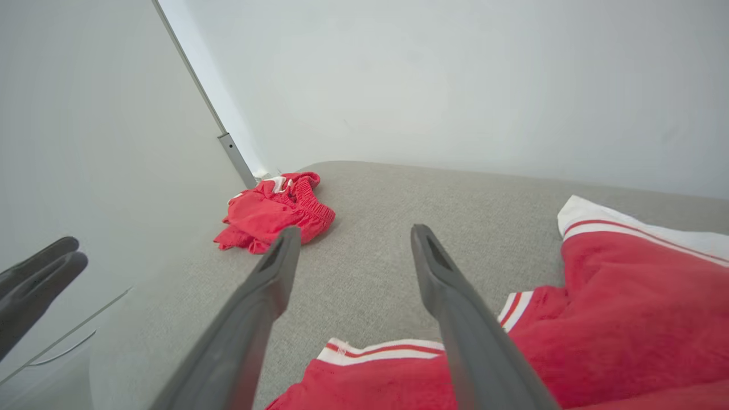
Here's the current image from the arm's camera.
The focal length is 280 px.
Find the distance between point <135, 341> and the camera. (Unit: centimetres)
I'd estimate 31.1 cm.

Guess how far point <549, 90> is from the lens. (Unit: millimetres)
405 mm.

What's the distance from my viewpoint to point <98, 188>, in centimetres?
The depth is 79.2 cm.

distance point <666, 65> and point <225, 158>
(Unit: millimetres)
About 1169 mm, straight-line.

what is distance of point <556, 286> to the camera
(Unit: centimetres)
Around 20.2 cm.

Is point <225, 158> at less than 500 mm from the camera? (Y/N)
N.

